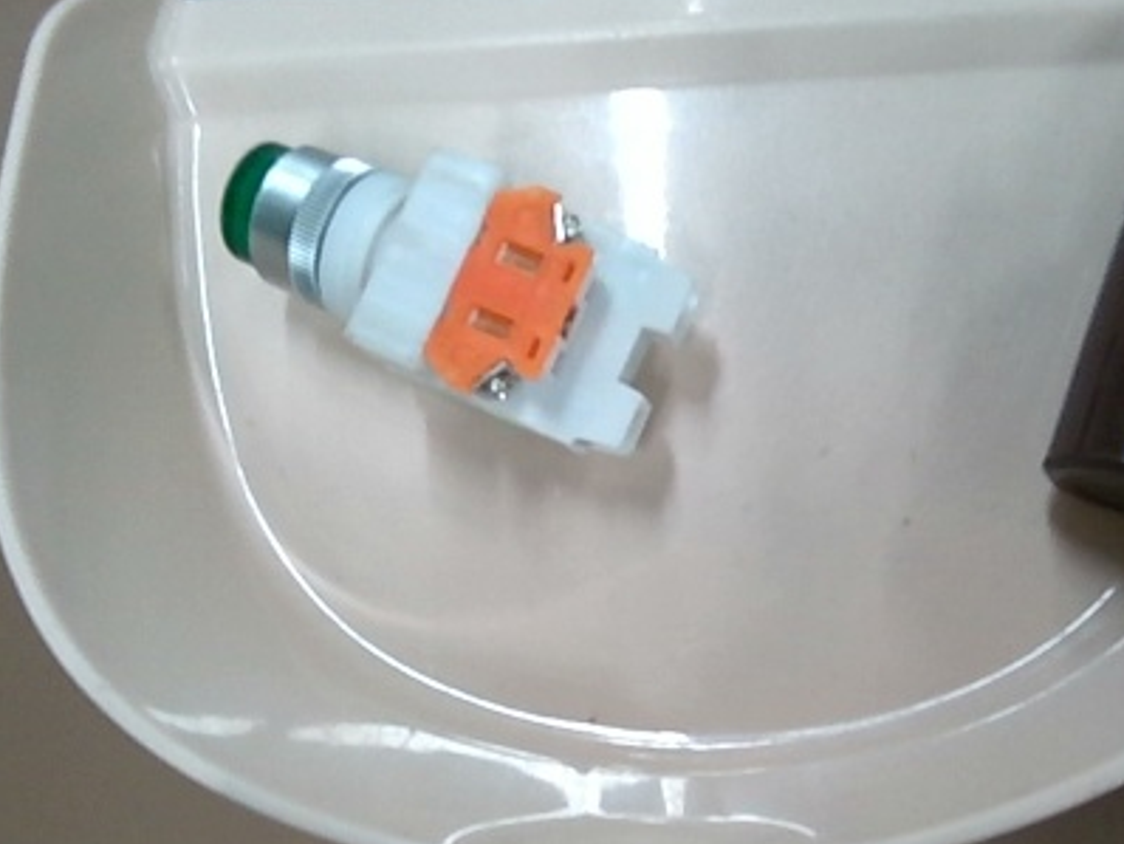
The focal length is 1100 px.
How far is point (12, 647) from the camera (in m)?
0.34
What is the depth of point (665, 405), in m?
0.22
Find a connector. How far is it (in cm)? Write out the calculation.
Pixel: (461, 278)
Opposite edges: (238, 167), (638, 359)
Span in the image = sqrt((638 - 238)**2 + (359 - 167)**2) = 444 px
Actual span ~ 8.7 cm
Depth = focal length * actual span / span in the image = 1100 * 8.7 / 444 = 21.6 cm
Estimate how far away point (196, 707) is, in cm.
16.1
